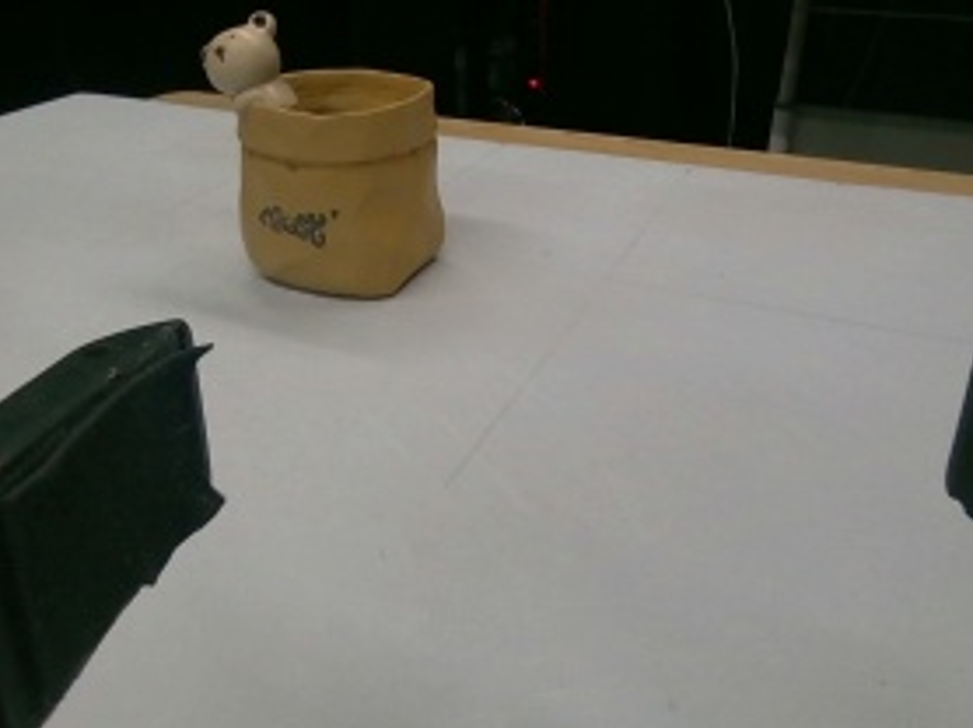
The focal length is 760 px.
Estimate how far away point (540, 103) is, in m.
2.13
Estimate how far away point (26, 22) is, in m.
1.26
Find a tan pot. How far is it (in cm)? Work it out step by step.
Position in the image: (341, 180)
Opposite edges: (243, 185), (435, 185)
Apparent span = 435 - 243 = 192 px
Physical span ~ 7.6 cm
Distance = focal length * physical span / apparent span = 760 * 7.6 / 192 = 30.1 cm
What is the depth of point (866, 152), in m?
1.62
